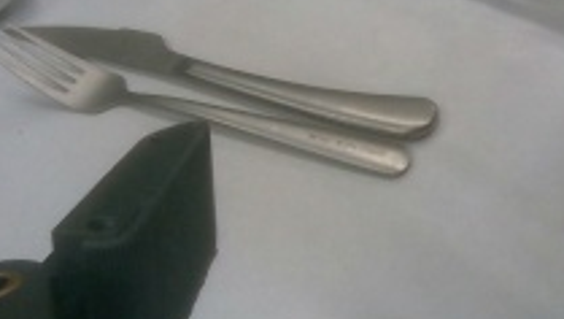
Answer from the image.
How far back from the lens is the surface at 85,139 in centimetres?
=> about 25.4 centimeters
depth of the surface at 9,104
In centimetres, please.
=> about 28.1 centimeters
I want to know how far the surface at 338,60 is from the camera. In centimetres, please.
=> about 24.0 centimeters
Depth to the surface at 408,109, please. In centimetres, please.
=> about 21.4 centimeters
